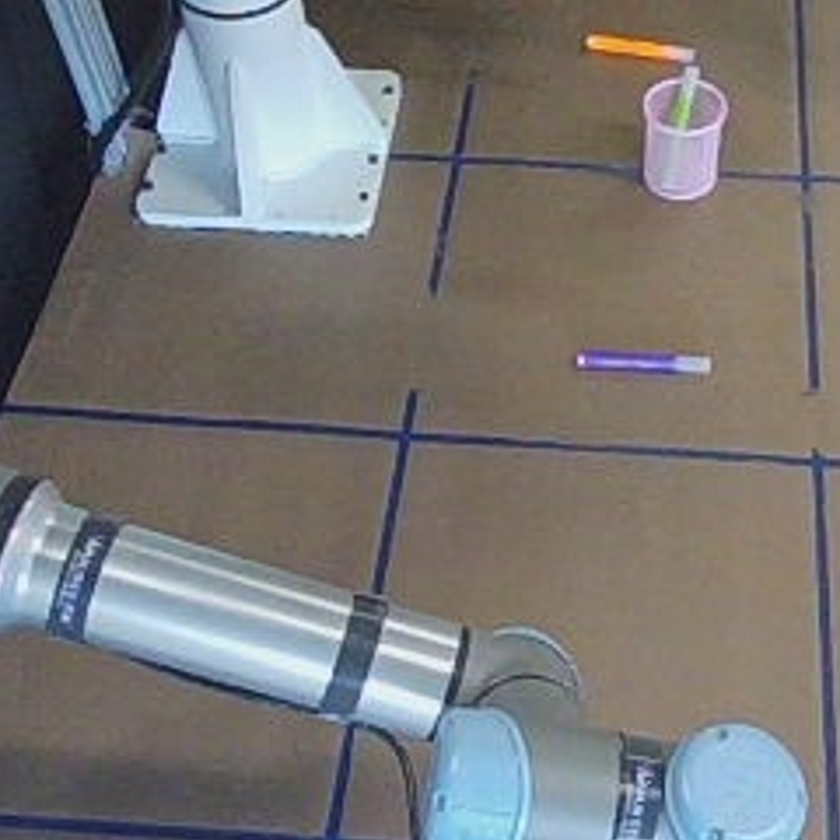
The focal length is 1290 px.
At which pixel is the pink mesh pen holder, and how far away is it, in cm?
(680, 141), 140.8 cm
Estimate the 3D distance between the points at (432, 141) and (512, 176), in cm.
11.5
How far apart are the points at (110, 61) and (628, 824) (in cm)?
109.8
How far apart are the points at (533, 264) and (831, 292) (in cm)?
31.8
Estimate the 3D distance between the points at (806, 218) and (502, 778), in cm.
93.9
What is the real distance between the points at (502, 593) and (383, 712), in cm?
38.1
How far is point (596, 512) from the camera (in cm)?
120.1
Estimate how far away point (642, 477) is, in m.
1.224
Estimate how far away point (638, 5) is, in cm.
164.6
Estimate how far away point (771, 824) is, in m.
0.654
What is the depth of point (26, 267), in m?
1.523
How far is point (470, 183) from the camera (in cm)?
145.3
